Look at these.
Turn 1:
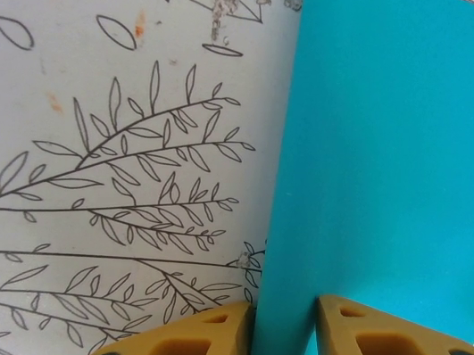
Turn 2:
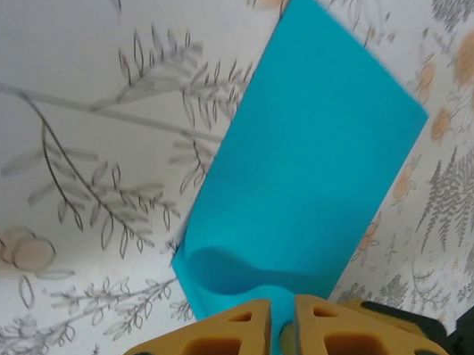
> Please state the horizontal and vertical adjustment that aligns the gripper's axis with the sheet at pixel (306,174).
0.010 m right; 0.014 m up
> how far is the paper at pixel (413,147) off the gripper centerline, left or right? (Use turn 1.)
0.034 m right
